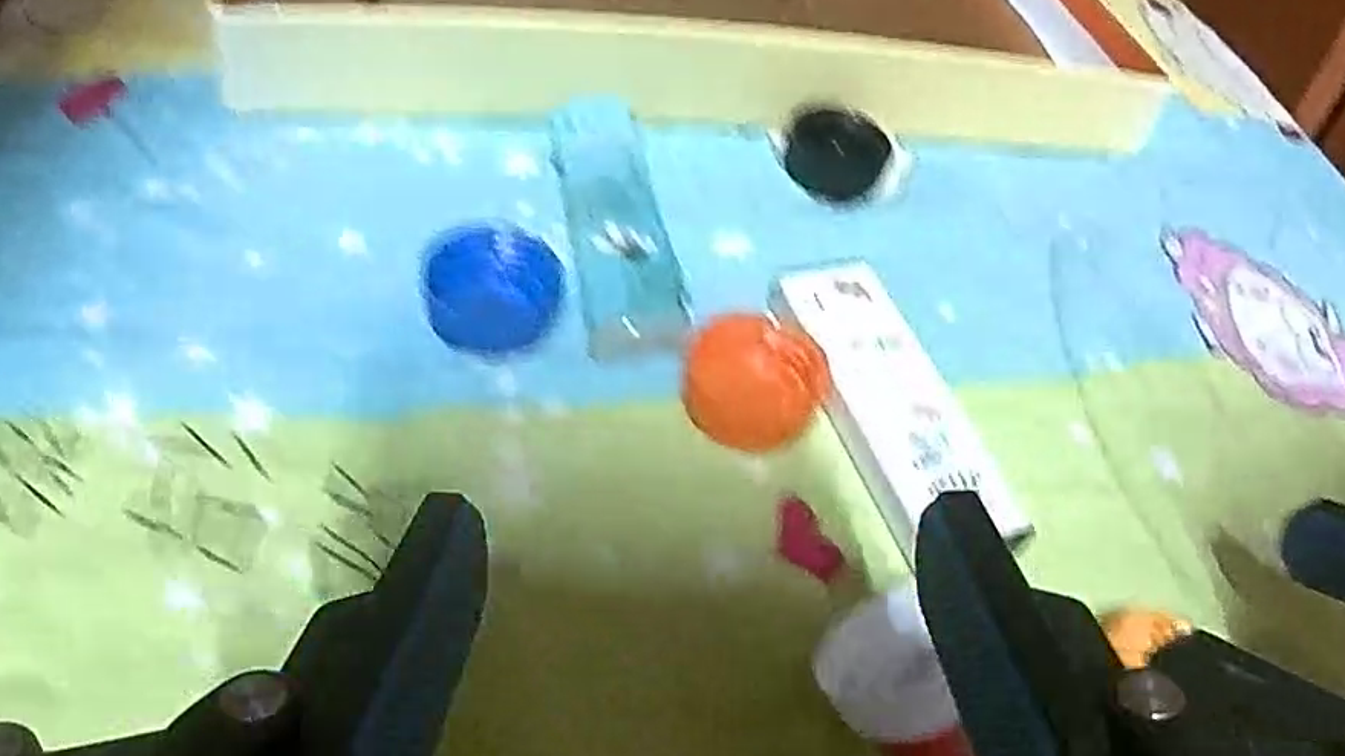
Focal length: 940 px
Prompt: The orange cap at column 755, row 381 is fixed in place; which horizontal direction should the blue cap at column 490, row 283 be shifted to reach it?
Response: right

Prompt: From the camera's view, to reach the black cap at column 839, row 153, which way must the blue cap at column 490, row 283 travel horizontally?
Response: right

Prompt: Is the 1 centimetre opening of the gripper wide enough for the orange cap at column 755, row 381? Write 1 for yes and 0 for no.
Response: 0

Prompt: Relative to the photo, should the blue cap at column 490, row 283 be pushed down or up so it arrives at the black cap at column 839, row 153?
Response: up

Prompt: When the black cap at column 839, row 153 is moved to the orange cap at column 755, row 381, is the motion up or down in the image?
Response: down

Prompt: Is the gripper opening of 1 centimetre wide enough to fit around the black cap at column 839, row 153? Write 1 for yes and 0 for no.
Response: 0

